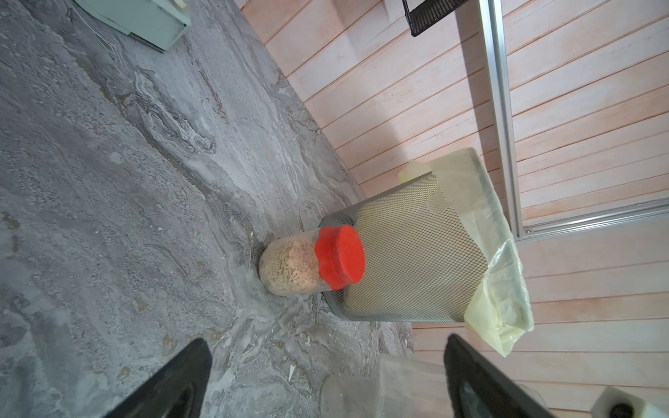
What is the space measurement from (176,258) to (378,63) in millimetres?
514

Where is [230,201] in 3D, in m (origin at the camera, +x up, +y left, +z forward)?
(0.016, 0.128, 0.304)

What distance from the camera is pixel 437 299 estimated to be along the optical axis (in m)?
0.32

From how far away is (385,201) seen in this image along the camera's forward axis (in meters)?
0.40

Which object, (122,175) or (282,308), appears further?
(282,308)

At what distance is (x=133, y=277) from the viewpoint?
0.662 ft

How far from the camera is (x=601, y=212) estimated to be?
692mm

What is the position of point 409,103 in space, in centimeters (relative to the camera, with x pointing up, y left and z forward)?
(24.9, -19.5, 56.2)

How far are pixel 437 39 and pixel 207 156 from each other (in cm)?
48.1

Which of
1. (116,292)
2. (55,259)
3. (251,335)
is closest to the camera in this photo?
(55,259)

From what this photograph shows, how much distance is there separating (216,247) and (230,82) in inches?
9.51

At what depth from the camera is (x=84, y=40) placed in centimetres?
21.6

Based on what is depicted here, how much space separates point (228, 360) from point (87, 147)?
22.7 cm

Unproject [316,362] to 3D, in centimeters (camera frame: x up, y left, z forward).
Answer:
(-21.1, 1.8, 35.6)

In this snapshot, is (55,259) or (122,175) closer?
(55,259)

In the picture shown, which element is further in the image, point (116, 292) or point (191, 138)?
point (191, 138)

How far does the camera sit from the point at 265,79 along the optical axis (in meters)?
0.43

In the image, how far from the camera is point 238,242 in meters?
0.30

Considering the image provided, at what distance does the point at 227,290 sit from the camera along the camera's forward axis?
0.881 ft

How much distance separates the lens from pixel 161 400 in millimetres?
64

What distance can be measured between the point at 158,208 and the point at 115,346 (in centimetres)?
11.3

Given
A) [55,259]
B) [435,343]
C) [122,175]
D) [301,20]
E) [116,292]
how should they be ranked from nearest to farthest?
[55,259] < [116,292] < [122,175] < [301,20] < [435,343]

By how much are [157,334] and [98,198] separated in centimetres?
11.9
